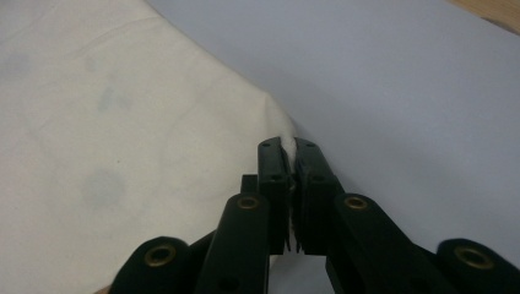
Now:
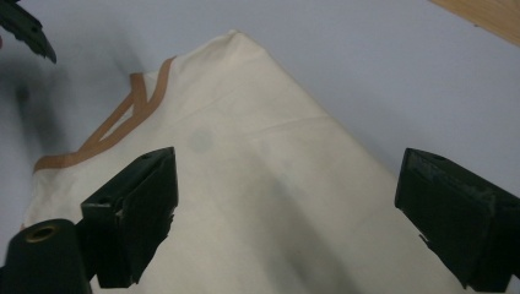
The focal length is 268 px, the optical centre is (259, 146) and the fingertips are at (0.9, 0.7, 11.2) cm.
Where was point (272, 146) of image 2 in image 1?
[97, 60]
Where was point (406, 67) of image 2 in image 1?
out of view
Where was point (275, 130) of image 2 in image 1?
[99, 41]
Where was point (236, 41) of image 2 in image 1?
out of view
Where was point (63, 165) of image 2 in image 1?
out of view
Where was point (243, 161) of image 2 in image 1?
[65, 82]
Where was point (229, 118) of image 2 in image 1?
[53, 39]
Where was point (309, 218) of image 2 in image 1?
[132, 125]
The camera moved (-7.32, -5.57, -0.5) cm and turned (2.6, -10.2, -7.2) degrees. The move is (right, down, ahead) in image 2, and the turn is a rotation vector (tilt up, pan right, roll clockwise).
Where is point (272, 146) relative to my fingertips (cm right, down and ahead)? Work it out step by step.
Match in image 1: (97, 60)
Lens distortion: small
Without the rotation = (97, 60) rotated by (-2.6, 10.2, 7.2) degrees = (168, 65)
Shift in x = 168 − 272 = -104 px
Pixels from centre = 168 − 259 = -91 px
Depth = (focal length × move right − pixels from centre × move ahead) ÷ shift = (268 × (-7.32) − (-91) × (-0.5)) ÷ (-104) = (-1961.76 − 45.5) ÷ (-104) = -2007.26 ÷ (-104) = 19.3 cm
Right of the camera = (x − centre x) × depth ÷ focal length = (272 − 259) × 19.3 ÷ 268 = 0.9 cm
Down from the camera = (y − centre y) × depth ÷ focal length = (146 − 146) × 19.3 ÷ 268 = 0.0 cm
From the fingertips = (right, down, depth) − fingertips = (0.9, 0.0, 19.3) − (0.9, 0.7, 11.2) = (0.0, -0.7, 8.1) cm
Between the fingers? no
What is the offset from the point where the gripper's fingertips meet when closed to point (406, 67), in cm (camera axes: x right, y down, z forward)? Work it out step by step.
Match in image 1: out of view, so can't triangulate
Depth ≈ 21.1 cm
Right of the camera = (x − centre x) × depth ÷ focal length = (406 − 259) × 21.1 ÷ 268 = 11.6 cm
Down from the camera = (y − centre y) × depth ÷ focal length = (67 − 146) × 21.1 ÷ 268 = -6.2 cm
From the fingertips = (right, down, depth) − fingertips = (11.6, -6.2, 21.1) − (0.9, 0.7, 11.2) = (10.7, -6.9, 9.9) cm
Between the fingers? no
